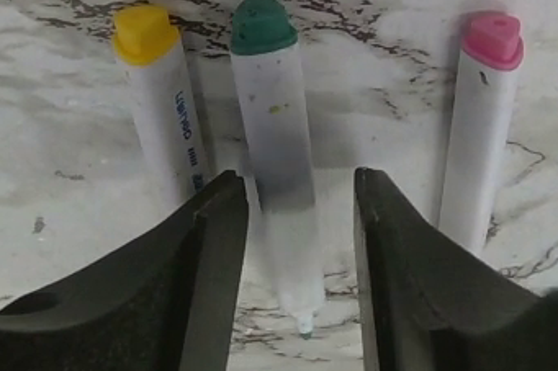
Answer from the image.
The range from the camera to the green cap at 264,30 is twelve centimetres.
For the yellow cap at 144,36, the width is one centimetre.
